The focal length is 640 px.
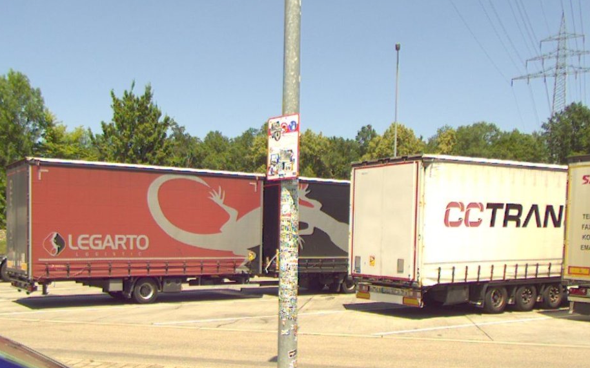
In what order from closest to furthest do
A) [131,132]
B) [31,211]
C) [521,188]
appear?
[31,211] < [521,188] < [131,132]

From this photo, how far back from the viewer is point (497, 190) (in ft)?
60.4

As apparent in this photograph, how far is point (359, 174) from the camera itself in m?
18.1

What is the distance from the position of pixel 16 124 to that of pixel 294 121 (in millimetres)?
44149

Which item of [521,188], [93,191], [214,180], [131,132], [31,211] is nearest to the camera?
[31,211]

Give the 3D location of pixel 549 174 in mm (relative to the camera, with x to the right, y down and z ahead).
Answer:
(7273, -169, 19883)

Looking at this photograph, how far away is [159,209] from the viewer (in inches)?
746

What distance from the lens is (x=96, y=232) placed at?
17.6 metres

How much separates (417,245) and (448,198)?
1.50 m

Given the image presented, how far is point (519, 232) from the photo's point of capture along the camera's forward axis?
18976 mm

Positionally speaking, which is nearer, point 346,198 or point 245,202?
point 346,198

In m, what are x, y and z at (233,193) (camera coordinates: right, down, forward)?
(-2.00, 0.29, 20.61)

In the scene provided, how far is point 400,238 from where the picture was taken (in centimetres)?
1673

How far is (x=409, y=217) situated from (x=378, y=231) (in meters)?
1.23

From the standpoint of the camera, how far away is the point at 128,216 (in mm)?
18313

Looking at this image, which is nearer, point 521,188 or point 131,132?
point 521,188

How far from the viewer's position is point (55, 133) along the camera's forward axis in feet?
135

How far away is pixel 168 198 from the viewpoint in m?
19.1

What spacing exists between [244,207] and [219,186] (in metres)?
1.20

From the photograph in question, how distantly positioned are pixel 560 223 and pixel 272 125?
1261 centimetres

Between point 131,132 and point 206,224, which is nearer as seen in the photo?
point 206,224

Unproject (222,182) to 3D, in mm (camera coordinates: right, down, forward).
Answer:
(-2356, -44, 20432)

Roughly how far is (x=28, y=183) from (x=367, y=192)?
30.2 ft
